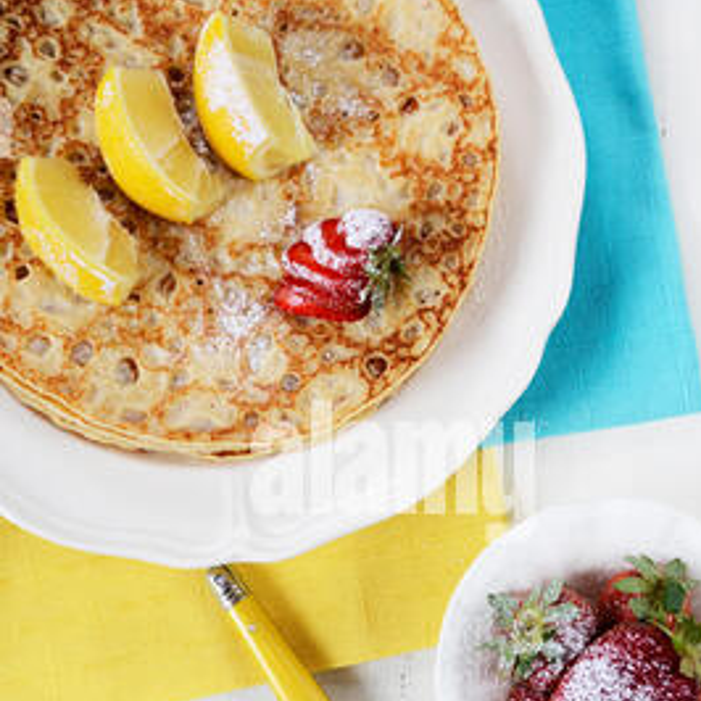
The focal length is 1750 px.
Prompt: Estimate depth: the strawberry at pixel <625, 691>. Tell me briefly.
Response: I'd say 0.592 meters.

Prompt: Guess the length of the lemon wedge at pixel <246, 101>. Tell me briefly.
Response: 0.057 meters or so.

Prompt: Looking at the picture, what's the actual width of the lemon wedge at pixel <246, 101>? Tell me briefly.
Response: I'd put it at 0.029 meters.

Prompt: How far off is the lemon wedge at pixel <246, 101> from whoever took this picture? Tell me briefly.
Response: Somewhere near 0.583 meters.

